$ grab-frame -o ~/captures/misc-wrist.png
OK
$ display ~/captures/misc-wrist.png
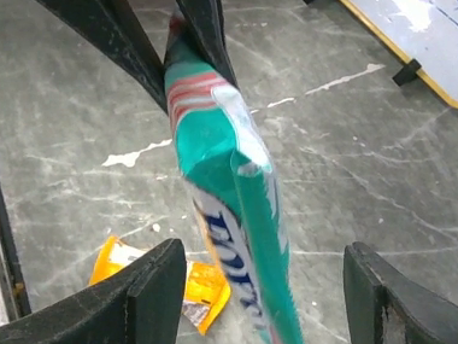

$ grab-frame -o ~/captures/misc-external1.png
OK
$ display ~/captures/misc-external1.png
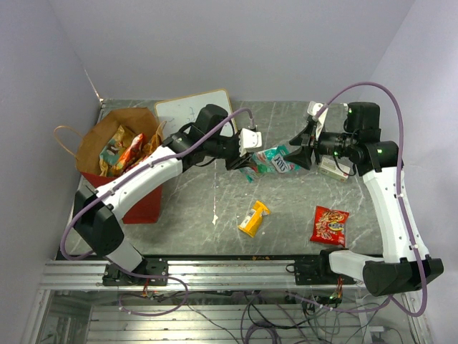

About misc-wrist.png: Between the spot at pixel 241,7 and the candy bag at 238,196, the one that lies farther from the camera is the spot at pixel 241,7.
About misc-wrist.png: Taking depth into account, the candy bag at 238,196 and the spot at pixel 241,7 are 46.1 cm apart.
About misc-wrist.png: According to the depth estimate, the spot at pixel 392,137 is 49.9 cm from the camera.
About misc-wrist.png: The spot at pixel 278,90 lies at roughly 52.6 cm from the camera.
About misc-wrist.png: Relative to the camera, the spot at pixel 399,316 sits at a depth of 8.4 cm.
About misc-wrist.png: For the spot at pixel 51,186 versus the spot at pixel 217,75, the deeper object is the spot at pixel 51,186.
